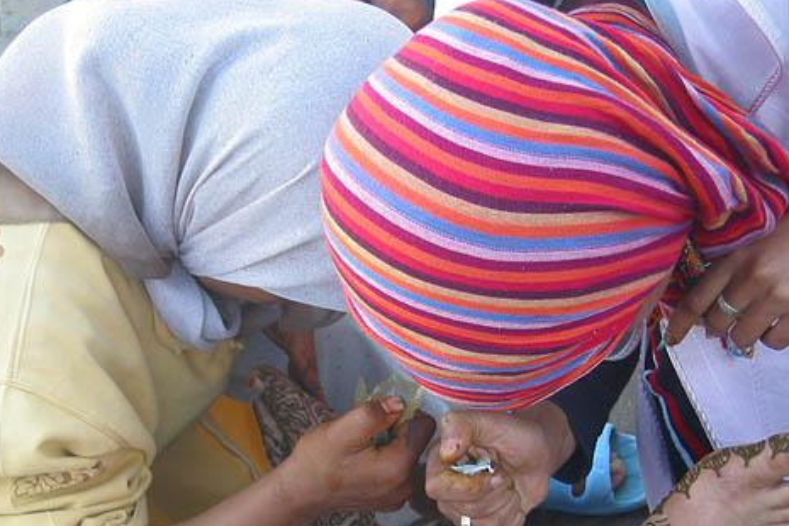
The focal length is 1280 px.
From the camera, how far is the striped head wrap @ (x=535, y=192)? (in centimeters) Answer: 75.8 centimeters
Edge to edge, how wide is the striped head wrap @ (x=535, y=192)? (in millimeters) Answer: 230 millimeters
